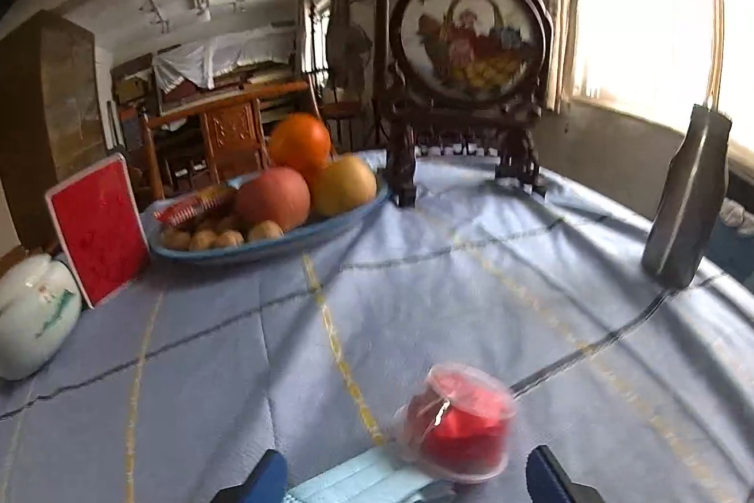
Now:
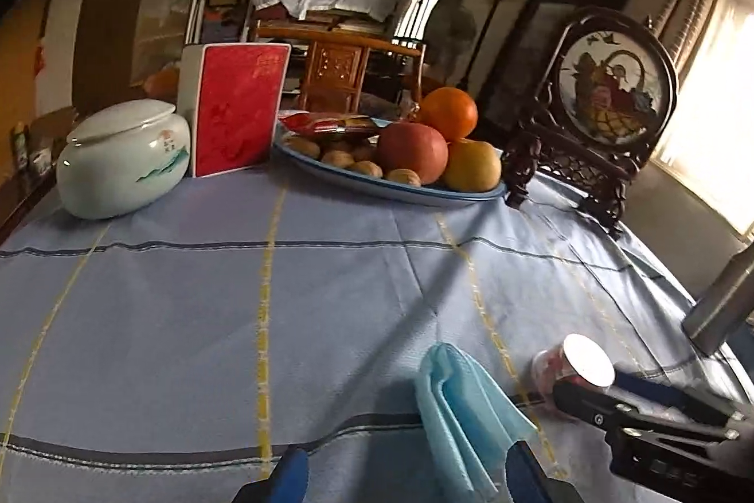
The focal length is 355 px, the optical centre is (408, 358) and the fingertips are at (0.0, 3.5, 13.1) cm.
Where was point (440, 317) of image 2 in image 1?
[275, 392]
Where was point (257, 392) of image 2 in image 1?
out of view
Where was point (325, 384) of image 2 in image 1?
[175, 494]
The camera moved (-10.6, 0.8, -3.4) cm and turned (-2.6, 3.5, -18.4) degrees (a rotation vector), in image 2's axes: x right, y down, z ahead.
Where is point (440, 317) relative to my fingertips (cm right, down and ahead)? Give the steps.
In image 1: (275, 392)
Lens distortion: small
Without the rotation = (275, 392) rotated by (2.6, -3.5, 18.4) degrees = (249, 328)
Shift in x = 249 - 440 = -191 px
Pixels from centre = 249 - 408 = -159 px
Depth = (focal length * move right - pixels from centre * move ahead) / shift = (355 * (-10.6) - (-159) * (-3.4)) / (-191) = (-3763 - 540.6) / (-191) = -4303.6 / (-191) = 22.5 cm
Right of the camera = (x - centre x) * depth / focal length = (440 - 408) * 22.5 / 355 = 2.0 cm
Down from the camera = (y - centre y) * depth / focal length = (317 - 358) * 22.5 / 355 = -2.6 cm
Offset = (right, down, depth) - fingertips = (2.0, -2.6, 22.5) - (0.0, 3.5, 13.1) = (2.0, -6.1, 9.4) cm
Would the fingertips close on that exact spot? no
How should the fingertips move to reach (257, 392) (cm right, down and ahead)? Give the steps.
In image 1: out of view, so can't triangulate
Depth by eye: about 16.0 cm
Right of the camera: about -7.3 cm
Down from the camera: about 1.6 cm
Offset = (right, down, depth) - fingertips = (-7.3, 1.6, 16.0) - (0.0, 3.5, 13.1) = (-7.3, -1.9, 2.9) cm
Would the fingertips close on that exact spot? no
